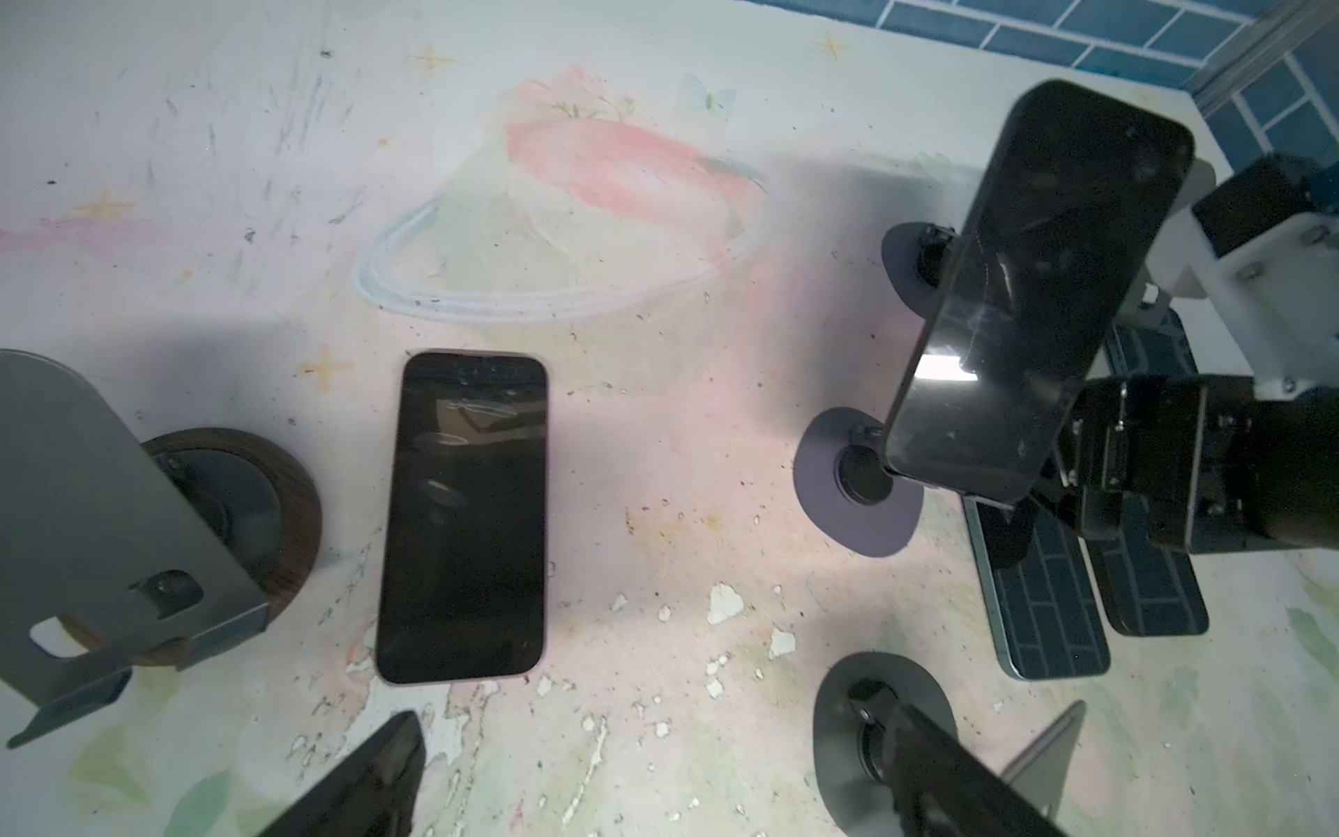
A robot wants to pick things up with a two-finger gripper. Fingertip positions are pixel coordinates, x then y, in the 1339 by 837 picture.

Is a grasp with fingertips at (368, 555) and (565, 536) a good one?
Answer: Yes

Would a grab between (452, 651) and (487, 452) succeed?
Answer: No

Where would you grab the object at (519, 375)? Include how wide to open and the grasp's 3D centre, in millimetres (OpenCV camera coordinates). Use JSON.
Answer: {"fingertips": [[370, 511], [565, 506]], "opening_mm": 90, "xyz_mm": [-88, 23, 231]}

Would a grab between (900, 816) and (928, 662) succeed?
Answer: No

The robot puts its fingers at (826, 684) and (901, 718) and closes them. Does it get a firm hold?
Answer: Yes

